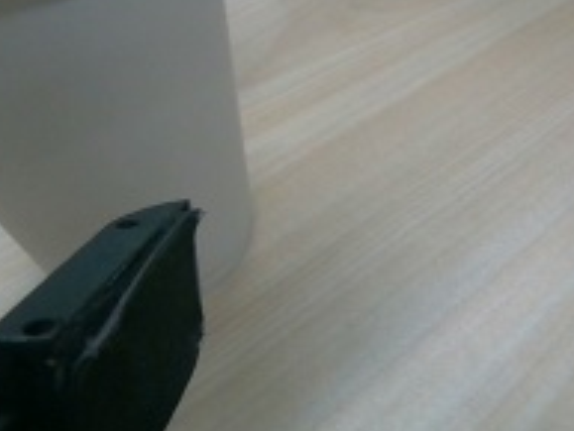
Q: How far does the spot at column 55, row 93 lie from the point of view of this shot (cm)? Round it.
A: 13 centimetres
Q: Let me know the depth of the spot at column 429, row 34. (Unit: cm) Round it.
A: 27 centimetres
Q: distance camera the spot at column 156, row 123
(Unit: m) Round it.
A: 0.14 metres
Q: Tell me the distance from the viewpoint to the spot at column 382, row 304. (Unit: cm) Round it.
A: 18 centimetres
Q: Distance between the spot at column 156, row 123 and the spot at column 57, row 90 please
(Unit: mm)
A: 22 millimetres
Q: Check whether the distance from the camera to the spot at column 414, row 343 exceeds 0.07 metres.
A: yes
